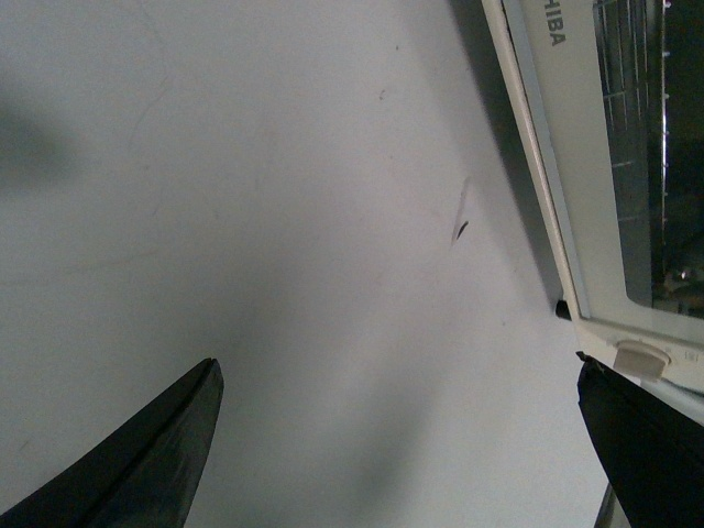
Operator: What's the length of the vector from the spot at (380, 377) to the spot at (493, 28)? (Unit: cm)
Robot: 16.7 centimetres
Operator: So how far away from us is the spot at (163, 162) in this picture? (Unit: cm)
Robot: 12.7 centimetres
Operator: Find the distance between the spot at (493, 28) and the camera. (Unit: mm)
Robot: 188 millimetres
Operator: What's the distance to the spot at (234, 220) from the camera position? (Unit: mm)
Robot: 146 millimetres
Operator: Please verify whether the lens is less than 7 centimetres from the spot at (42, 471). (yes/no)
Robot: no
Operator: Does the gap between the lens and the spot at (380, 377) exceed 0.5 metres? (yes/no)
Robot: no
